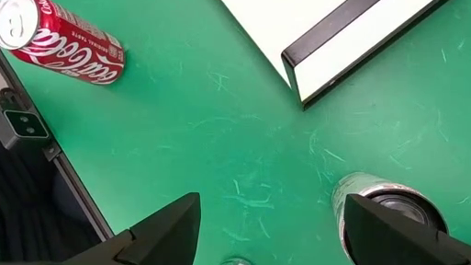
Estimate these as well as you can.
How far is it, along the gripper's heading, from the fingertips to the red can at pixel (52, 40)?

Roughly 20.3cm.

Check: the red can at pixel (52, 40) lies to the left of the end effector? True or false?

true

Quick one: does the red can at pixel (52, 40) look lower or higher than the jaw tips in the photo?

Higher.

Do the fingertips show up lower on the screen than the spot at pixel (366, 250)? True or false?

False.

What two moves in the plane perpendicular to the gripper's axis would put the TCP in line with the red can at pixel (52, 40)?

19.5cm to the left, 6.0cm up.

